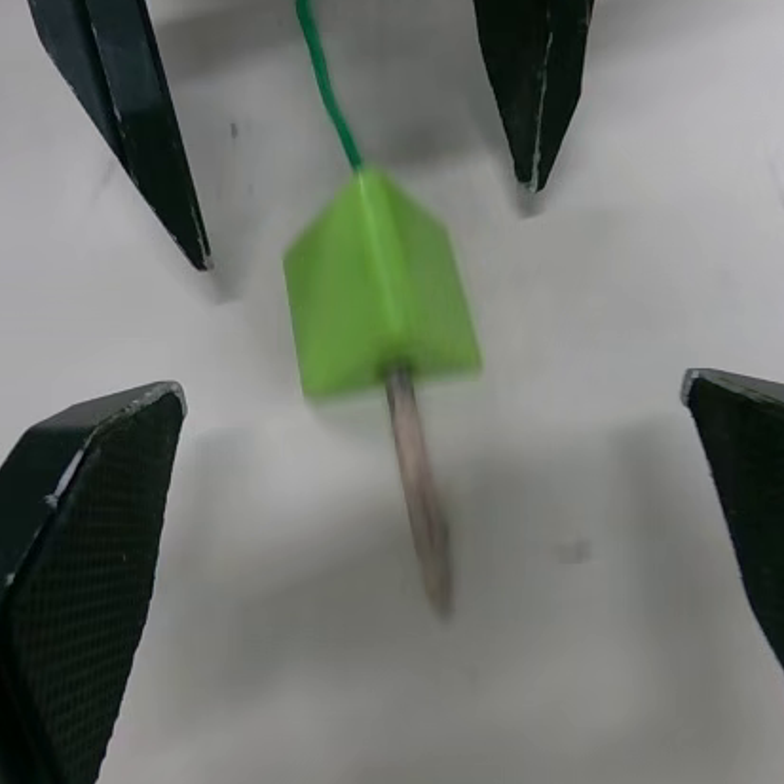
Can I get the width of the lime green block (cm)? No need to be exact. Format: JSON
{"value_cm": 3}
